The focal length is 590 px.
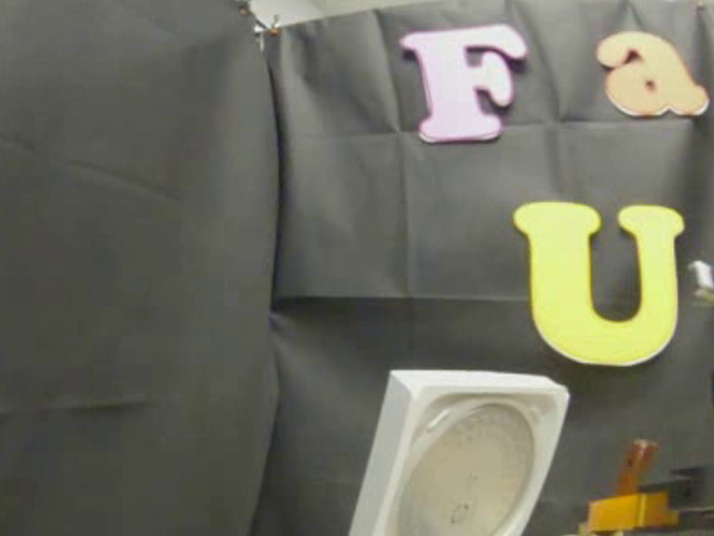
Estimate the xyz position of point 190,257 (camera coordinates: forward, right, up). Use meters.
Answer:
(1.053, -0.308, 0.022)

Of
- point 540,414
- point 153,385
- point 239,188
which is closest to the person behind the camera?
point 540,414

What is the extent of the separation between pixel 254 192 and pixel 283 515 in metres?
0.804

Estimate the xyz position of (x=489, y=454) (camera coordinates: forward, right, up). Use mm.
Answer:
(615, 162, -215)

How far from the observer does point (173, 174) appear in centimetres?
104.2

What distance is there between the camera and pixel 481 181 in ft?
4.129

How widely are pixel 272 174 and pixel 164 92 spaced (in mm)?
393

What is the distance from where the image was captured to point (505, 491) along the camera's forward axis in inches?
25.36

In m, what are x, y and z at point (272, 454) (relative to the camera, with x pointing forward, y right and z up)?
(1.206, -0.167, -0.455)

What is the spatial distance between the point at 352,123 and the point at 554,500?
3.337 ft

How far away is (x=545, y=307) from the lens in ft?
3.682

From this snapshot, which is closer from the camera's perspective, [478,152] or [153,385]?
[153,385]

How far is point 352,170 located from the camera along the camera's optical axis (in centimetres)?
136.9

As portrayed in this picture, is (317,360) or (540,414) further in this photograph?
(317,360)

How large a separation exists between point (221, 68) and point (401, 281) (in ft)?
2.208

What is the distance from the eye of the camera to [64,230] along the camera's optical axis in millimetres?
770

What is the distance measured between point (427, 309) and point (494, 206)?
0.935 ft

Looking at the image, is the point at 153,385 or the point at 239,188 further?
the point at 239,188

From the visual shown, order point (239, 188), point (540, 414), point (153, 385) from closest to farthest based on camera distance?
point (540, 414), point (153, 385), point (239, 188)

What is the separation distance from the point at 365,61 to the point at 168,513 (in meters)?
1.276

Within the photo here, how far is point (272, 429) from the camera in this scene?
1.240 meters

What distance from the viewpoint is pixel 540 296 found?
44.64 inches

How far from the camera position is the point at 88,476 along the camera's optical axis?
0.752 meters
